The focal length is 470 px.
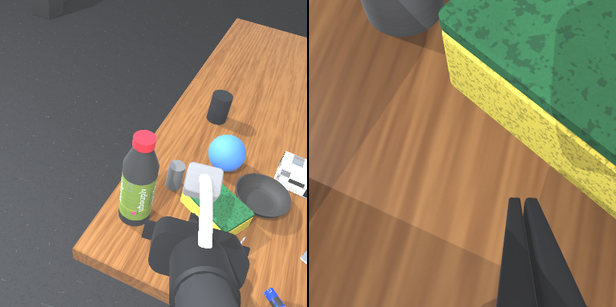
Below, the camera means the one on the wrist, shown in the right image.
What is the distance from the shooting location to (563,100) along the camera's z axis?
103 millimetres

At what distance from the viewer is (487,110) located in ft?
0.446

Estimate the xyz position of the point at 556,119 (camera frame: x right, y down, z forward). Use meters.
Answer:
(0.022, -0.008, 0.107)

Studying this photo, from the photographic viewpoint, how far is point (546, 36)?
11.0cm

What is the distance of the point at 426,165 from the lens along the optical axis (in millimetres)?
135

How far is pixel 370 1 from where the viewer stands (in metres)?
0.142

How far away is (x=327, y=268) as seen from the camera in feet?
0.413

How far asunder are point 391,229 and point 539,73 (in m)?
0.058

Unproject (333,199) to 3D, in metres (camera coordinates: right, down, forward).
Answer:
(-0.036, 0.013, 0.133)

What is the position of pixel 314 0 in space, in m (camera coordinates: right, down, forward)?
(-0.050, -0.052, 0.163)

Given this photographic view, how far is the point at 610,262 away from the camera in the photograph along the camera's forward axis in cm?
12.1

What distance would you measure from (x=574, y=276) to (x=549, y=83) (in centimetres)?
5.1

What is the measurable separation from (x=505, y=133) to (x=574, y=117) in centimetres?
3.8

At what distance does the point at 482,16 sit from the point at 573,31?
2.2 centimetres

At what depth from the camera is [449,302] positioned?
120 mm

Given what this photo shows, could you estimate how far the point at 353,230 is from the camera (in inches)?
5.10
